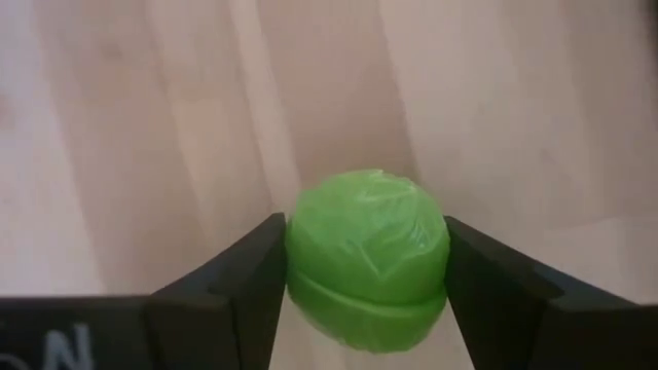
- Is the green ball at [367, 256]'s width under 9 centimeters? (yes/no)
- yes
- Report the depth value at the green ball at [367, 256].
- about 8.2 centimeters
